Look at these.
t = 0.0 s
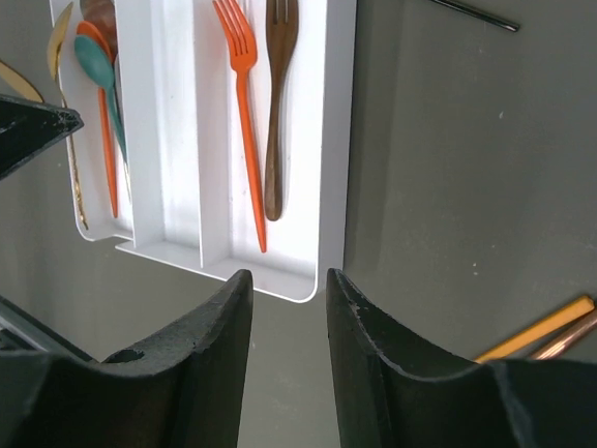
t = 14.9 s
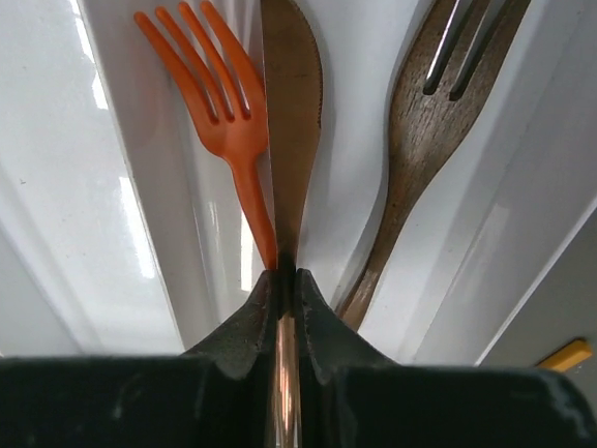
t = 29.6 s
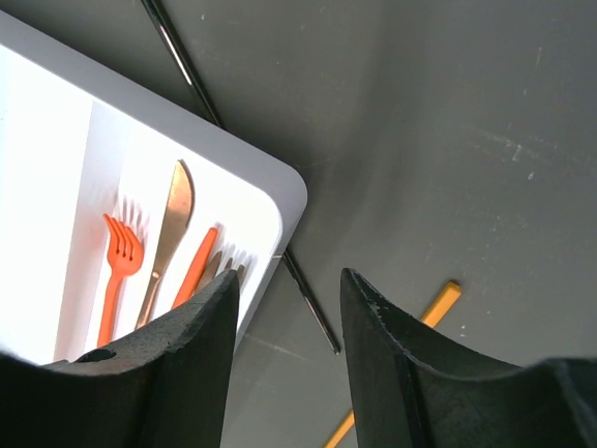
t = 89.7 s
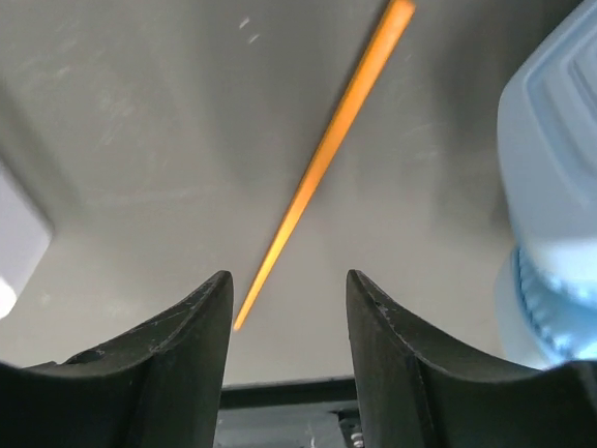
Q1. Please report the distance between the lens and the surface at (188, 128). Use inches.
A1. 6.0

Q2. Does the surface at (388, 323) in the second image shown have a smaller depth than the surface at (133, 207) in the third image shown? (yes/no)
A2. Yes

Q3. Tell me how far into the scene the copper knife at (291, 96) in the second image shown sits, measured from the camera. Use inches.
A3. 4.1

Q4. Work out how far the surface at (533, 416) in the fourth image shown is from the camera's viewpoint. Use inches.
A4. 1.5

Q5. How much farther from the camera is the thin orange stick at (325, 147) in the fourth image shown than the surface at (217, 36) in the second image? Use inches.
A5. 2.3

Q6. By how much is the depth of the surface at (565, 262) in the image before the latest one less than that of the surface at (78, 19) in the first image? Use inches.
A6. 6.7

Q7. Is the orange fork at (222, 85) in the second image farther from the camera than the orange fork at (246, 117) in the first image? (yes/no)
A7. No

